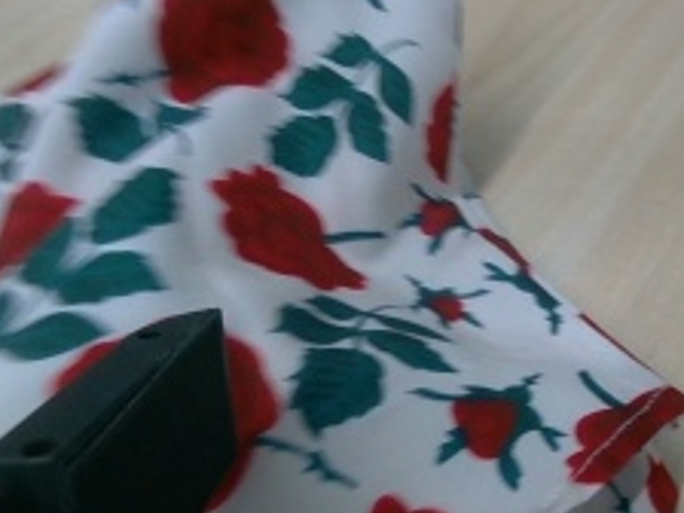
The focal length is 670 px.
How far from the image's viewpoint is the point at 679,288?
15.3 centimetres

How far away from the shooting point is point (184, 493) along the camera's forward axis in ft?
0.260

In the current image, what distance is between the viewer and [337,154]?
0.164 m

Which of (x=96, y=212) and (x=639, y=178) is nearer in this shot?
(x=96, y=212)

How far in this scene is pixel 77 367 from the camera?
0.354ft

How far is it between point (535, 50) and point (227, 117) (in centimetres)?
11.3

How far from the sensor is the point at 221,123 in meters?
0.153

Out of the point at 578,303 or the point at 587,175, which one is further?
the point at 587,175

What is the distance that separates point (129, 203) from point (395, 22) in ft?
0.243

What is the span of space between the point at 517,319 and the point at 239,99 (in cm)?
8.1

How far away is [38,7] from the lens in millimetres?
296

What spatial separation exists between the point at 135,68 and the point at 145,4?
0.014m

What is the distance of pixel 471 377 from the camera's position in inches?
4.86

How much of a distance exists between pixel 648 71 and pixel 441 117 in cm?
8.1

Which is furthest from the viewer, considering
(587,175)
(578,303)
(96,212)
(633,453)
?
(587,175)

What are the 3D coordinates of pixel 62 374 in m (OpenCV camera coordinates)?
(-0.041, 0.018, 0.108)

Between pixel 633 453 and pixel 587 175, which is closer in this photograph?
pixel 633 453

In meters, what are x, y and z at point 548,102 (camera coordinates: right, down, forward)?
(0.064, -0.048, 0.200)

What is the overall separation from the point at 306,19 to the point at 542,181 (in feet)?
0.246

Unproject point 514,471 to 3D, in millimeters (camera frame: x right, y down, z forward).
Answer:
(29, 36, 106)

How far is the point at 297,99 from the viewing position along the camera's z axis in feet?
0.553

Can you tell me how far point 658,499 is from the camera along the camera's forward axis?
0.115 meters

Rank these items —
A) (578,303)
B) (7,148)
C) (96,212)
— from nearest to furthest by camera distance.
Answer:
(96,212)
(578,303)
(7,148)
